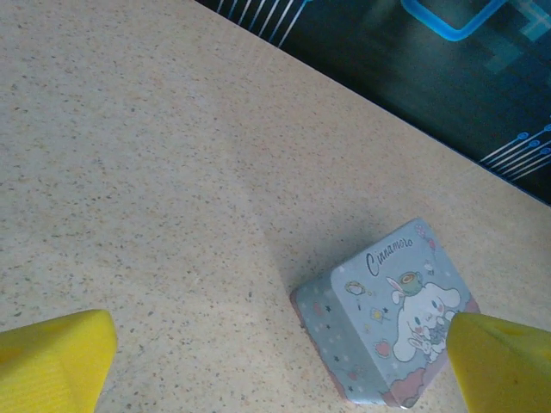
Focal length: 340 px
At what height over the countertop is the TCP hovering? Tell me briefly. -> The tips are 22.0 cm up.
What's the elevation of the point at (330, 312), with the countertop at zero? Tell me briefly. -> Its height is 5.4 cm.
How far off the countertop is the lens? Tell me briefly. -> It's 30.6 cm up.
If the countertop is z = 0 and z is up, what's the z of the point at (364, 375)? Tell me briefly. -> It's 5.4 cm up.
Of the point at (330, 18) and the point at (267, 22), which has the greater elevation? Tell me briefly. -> It's the point at (330, 18).
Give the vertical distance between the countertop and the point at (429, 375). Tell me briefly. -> Its height is 7.5 cm.
